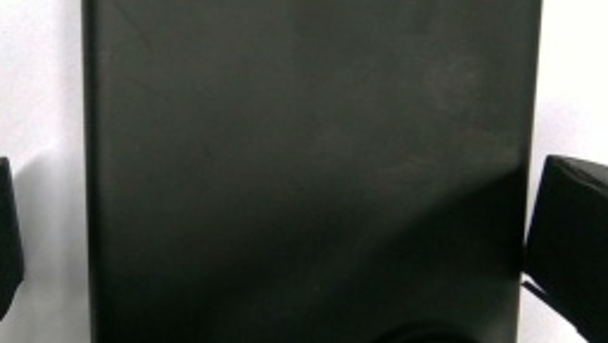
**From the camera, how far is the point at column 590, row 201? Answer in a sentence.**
From the viewpoint of this photo, the point at column 590, row 201 is 7.7 centimeters away.

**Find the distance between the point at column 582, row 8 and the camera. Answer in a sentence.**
In camera coordinates, the point at column 582, row 8 has a depth of 10.5 centimeters.

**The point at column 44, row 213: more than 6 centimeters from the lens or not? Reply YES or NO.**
YES

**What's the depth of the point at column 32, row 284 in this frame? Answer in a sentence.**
From where the picture was taken, the point at column 32, row 284 is about 9.1 centimeters away.

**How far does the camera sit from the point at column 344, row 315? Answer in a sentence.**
Measured from the camera, the point at column 344, row 315 is 9.1 centimeters away.

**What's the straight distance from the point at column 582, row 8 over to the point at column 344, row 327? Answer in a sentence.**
Between the point at column 582, row 8 and the point at column 344, row 327, the distance is 7.5 centimeters.

